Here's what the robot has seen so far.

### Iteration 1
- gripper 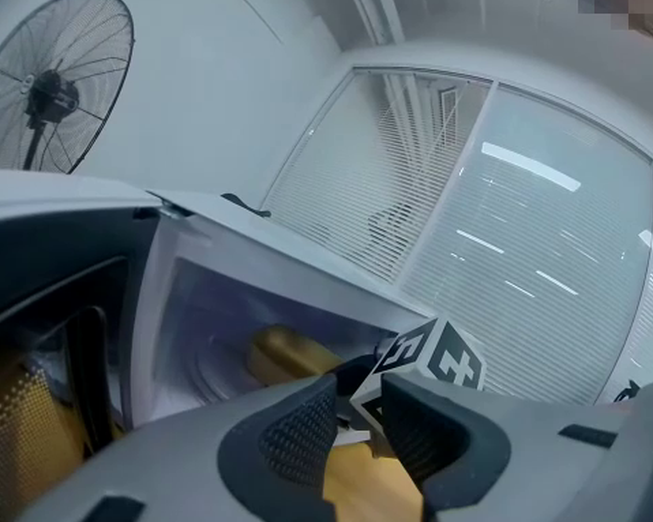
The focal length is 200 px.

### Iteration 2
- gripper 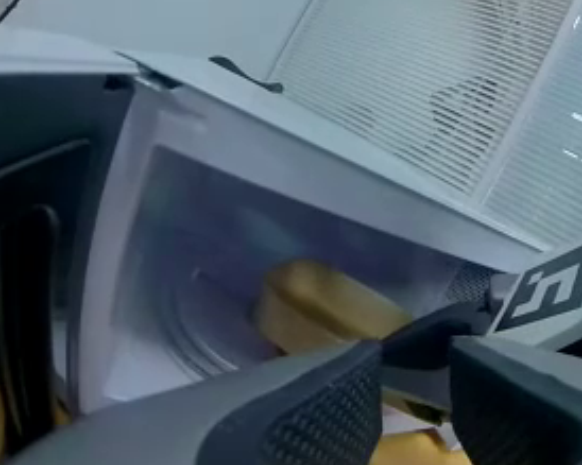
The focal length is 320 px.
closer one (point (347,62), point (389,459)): Point (389,459)
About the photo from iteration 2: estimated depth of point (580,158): 58.1 centimeters
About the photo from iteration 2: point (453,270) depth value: 29.3 centimeters
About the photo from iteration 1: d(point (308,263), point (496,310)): 86.5 centimeters
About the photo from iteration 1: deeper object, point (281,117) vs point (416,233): Point (281,117)
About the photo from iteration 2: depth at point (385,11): 102.1 centimeters
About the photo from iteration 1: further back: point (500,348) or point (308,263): Point (500,348)
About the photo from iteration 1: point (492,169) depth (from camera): 73.4 centimeters
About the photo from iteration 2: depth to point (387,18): 101.6 centimeters
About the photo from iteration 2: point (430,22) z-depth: 89.3 centimeters
